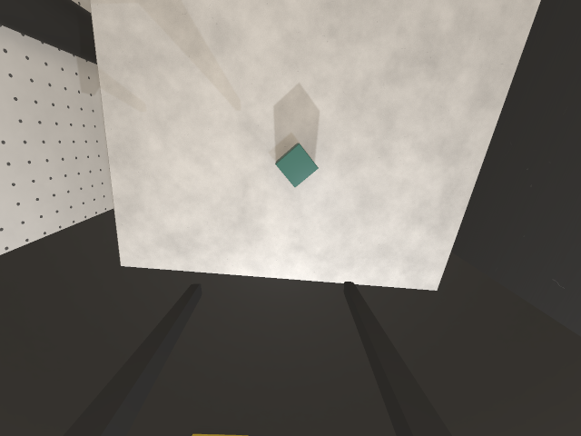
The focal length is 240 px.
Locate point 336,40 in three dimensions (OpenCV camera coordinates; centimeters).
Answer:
(6.4, -24.6, 32.8)

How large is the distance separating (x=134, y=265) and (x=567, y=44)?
0.919 metres

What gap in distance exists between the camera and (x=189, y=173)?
0.376 metres

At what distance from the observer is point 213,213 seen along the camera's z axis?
398 mm

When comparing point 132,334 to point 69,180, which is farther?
point 132,334

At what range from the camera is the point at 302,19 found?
1.047ft

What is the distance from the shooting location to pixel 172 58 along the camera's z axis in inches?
12.86

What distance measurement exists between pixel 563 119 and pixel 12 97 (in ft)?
3.359

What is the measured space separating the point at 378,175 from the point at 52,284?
1.652 metres

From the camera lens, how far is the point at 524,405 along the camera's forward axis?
1670 millimetres

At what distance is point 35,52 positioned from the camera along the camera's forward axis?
0.456 m

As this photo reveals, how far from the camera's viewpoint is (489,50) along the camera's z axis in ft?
1.116

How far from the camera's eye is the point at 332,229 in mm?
416

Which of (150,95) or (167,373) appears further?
(167,373)

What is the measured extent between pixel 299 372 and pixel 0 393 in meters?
1.807

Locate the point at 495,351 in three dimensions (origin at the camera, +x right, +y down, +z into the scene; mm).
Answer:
(1292, 839, 1496)

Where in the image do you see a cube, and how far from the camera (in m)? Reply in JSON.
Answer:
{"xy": [296, 164], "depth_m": 0.335}

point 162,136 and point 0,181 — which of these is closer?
point 162,136
